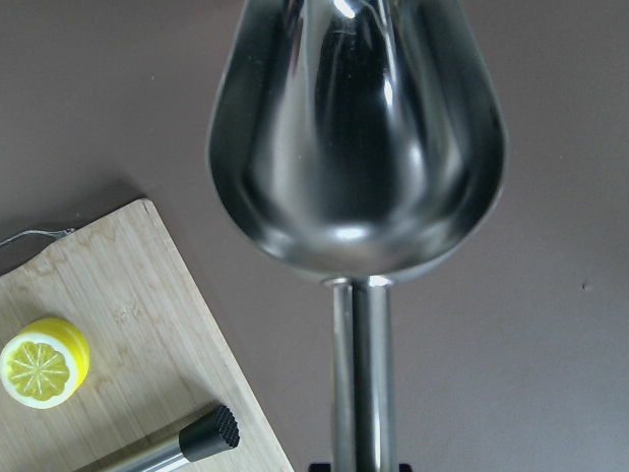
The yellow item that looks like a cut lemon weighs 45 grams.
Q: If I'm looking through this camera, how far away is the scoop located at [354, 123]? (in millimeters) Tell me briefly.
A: I'd estimate 136mm.
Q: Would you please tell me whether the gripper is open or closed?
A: The gripper appears to be closed around a metal handle.
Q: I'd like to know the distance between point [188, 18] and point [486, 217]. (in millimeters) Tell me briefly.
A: It's about 277mm.
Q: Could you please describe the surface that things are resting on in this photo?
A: There is a plain greyish-brown surface with a light wooden board lying on it.
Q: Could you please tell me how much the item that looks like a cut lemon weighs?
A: 45 grams
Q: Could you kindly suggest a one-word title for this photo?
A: Scoop
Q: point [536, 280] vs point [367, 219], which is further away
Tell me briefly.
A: My answer is point [536, 280].
